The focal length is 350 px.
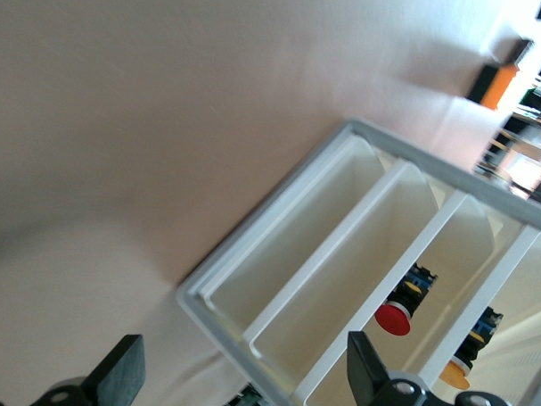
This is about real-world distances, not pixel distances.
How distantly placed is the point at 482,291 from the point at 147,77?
0.328 m

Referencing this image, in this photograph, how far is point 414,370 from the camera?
12.24 inches

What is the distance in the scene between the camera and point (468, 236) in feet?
1.243

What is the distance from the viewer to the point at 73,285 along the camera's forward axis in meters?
0.260

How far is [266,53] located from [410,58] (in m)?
0.261

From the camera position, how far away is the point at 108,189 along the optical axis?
23.5 centimetres

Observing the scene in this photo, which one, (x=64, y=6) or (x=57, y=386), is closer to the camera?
(x=57, y=386)

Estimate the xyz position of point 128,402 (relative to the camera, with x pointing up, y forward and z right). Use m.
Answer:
(-0.079, 0.133, -0.056)

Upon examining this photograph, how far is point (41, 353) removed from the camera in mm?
276

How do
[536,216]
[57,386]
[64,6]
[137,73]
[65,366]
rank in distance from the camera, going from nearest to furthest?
[57,386] → [64,6] → [137,73] → [65,366] → [536,216]

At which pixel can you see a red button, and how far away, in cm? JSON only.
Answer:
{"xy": [395, 315], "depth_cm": 35.1}

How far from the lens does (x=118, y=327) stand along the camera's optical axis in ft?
1.075

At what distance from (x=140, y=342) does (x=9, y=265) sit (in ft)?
0.428

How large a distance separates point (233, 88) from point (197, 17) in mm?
60

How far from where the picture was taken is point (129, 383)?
5.26 inches

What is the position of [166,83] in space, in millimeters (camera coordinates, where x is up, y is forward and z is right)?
(77, 223, -67)

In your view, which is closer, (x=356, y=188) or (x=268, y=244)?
(x=268, y=244)

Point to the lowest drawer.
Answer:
[292, 243]

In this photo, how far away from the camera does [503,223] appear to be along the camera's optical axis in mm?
354
